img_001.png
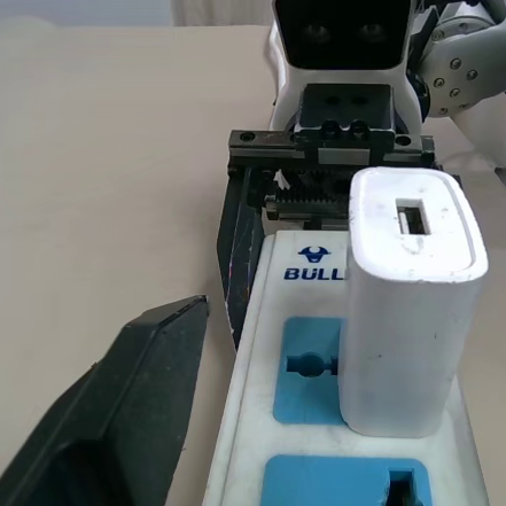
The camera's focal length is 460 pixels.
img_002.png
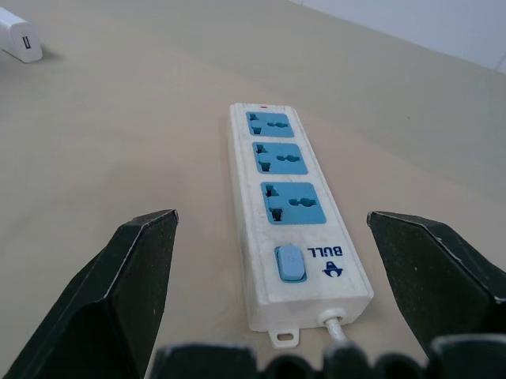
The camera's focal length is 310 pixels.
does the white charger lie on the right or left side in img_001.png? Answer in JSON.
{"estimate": "right"}
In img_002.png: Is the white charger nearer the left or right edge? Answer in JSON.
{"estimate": "left"}
